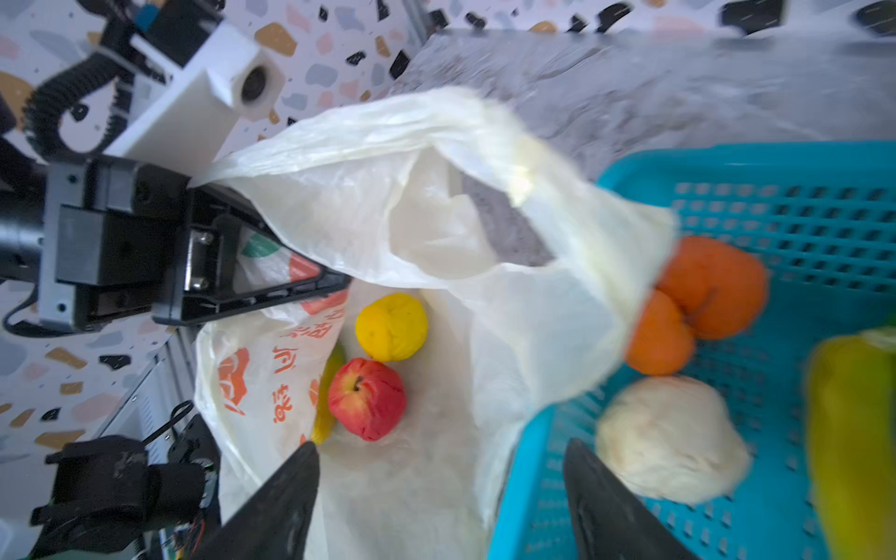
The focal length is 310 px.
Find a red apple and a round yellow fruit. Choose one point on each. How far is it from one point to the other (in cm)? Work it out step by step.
Red apple: at (367, 398), depth ~ 28.0 cm
Round yellow fruit: at (392, 327), depth ~ 31.5 cm
Difference in the image plane ~ 5.6 cm
Depth difference = 31.5 - 28.0 = 3.5 cm
Straight-line distance = sqrt(difference in the image plane**2 + depth difference**2) = sqrt(5.6**2 + 3.5**2) = 6.6 cm
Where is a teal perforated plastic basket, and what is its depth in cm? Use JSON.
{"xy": [799, 218], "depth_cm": 19.2}
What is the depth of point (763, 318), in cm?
23.1
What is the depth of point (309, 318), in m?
0.18
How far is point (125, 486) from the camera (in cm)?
30.3
